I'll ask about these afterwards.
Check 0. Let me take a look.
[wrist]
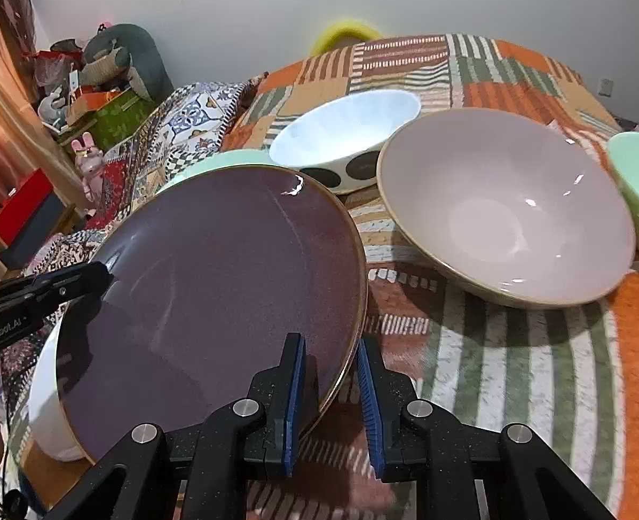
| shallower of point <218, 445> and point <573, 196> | point <218, 445> |
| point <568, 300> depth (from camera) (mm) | 110 |
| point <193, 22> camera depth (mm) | 1162 |
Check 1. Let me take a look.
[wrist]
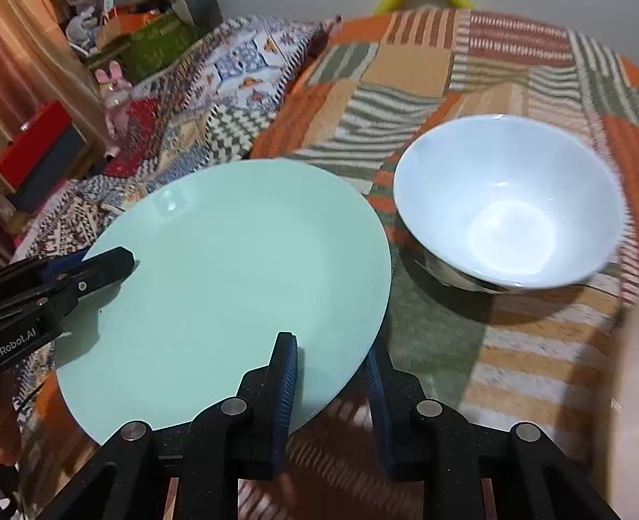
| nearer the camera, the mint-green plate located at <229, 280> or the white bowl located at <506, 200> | mint-green plate |
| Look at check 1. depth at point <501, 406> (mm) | 134 |
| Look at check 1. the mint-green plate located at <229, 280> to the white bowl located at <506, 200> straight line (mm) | 194 |
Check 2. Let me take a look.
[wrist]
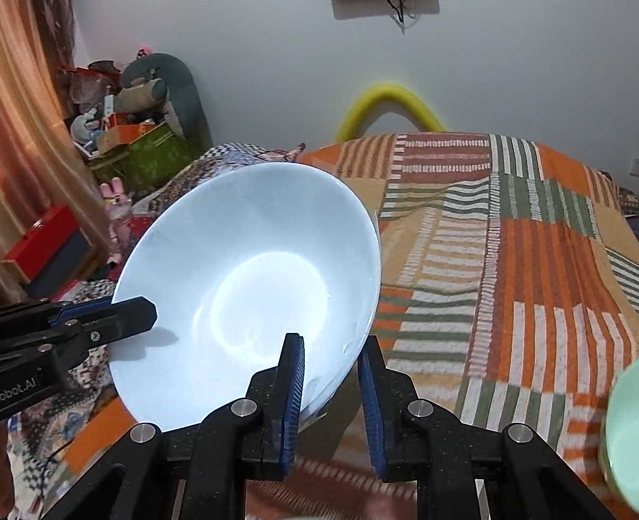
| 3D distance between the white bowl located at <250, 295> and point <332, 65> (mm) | 1333 |
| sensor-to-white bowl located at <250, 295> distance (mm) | 184 |
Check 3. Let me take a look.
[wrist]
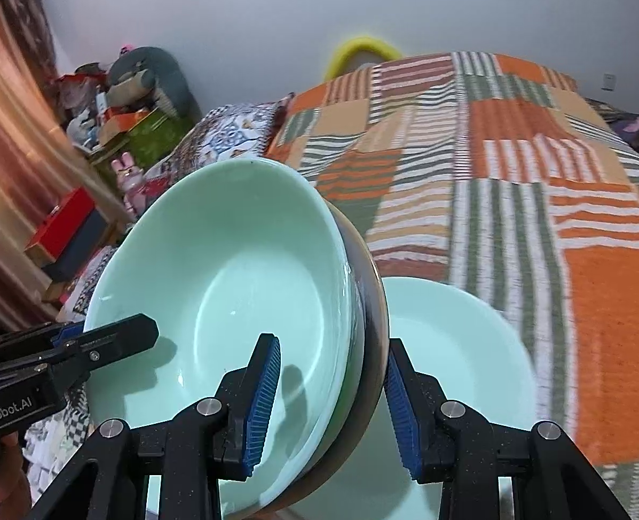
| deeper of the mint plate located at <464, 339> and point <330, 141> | point <330, 141> |
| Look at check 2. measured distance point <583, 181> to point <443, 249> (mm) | 370 |
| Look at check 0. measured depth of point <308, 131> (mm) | 327 |
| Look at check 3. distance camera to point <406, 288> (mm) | 242 |
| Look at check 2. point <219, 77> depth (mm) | 1364 |
